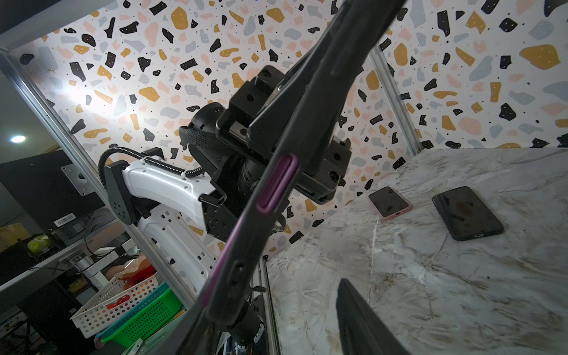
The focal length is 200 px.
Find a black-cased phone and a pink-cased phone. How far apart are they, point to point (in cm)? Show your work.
Black-cased phone: pixel (466, 211), depth ~ 40.3 cm
Pink-cased phone: pixel (390, 203), depth ~ 56.6 cm
Gap across the image ~ 6.6 cm
Depth gap = 56.6 - 40.3 = 16.3 cm
Total distance = sqrt(gap across the image**2 + depth gap**2) = sqrt(6.6**2 + 16.3**2) = 17.6 cm
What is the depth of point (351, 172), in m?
0.787
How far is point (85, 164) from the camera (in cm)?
61.9
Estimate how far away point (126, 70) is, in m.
0.651
